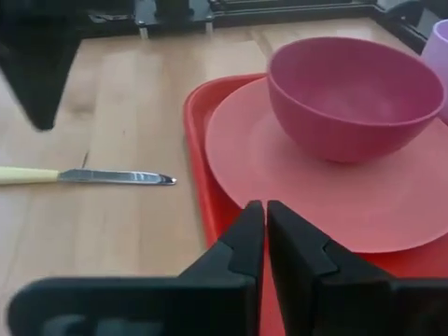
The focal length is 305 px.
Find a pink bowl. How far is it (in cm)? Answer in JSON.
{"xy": [352, 93], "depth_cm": 31.5}
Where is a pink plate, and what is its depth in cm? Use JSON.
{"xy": [389, 210], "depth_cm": 25.7}
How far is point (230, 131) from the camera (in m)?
0.31
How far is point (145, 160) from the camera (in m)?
0.30
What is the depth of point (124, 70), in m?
0.42
